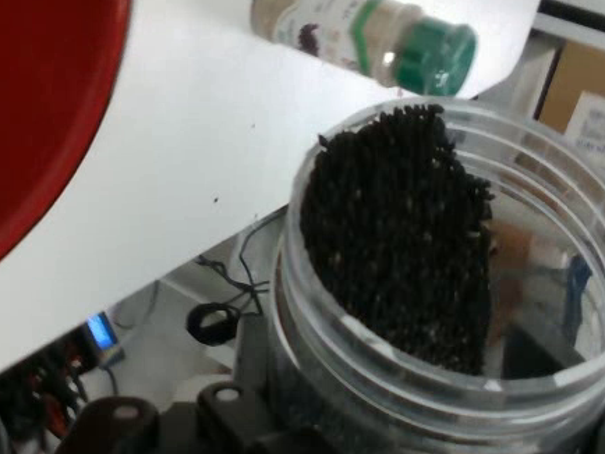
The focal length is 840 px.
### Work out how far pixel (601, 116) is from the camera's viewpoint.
Approximately 135.7 centimeters

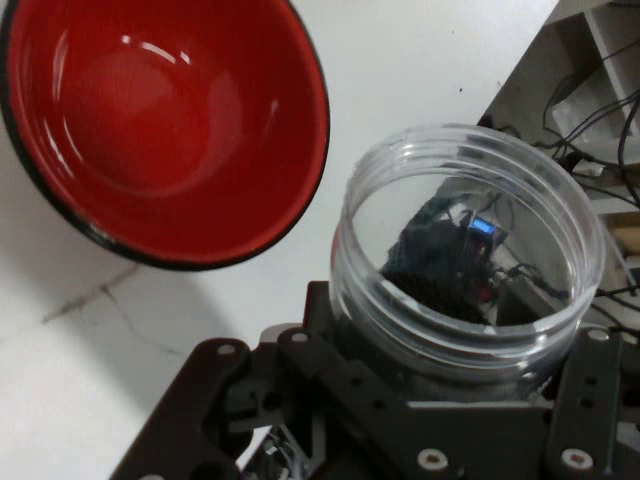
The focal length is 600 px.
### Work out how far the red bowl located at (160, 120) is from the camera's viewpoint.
Approximately 31.8 centimeters

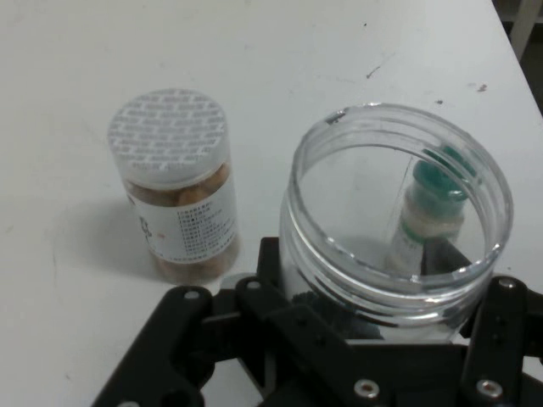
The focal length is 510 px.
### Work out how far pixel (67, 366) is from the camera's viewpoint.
Approximately 31.6 centimeters

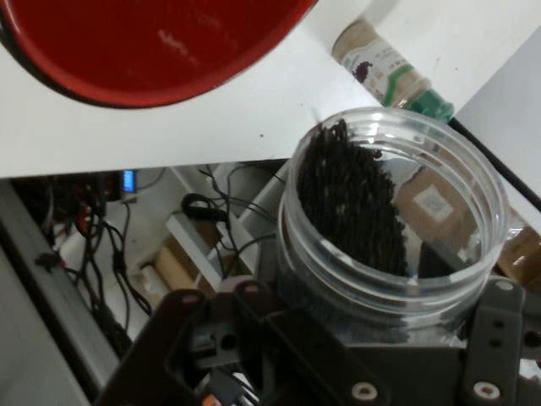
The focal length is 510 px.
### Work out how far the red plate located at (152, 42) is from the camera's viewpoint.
Approximately 22.5 centimeters

